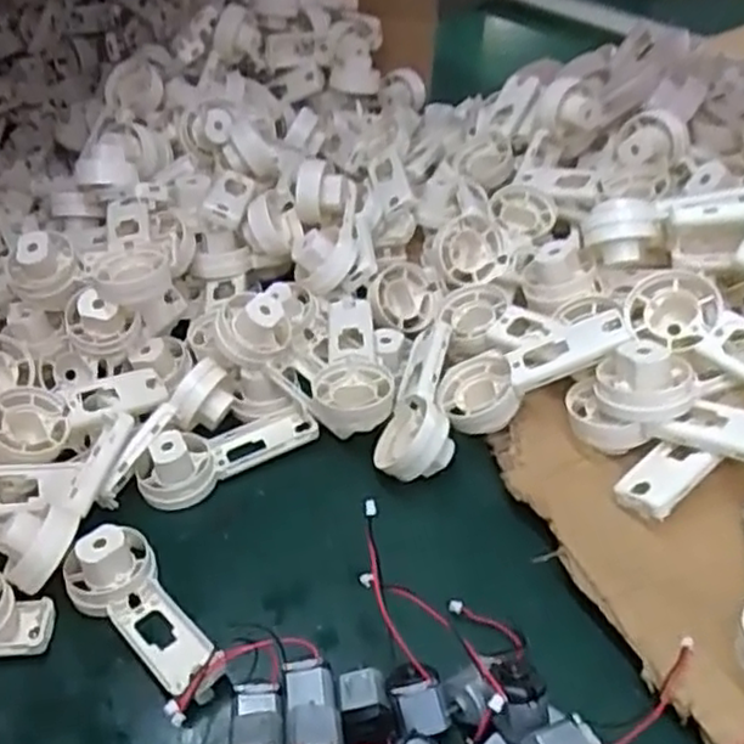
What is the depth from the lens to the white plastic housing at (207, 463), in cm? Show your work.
Edge pixels: (143, 497), (301, 411)
True size parallel to the image plane ≈ 9.0 cm
Size in pixels = √((301 - 143)² + (497 - 411)²) = 180 px
Focal length ≈ 810 px
Depth = focal length · true size / size in pixels = 810 · 9.0 / 180 = 40.5 cm
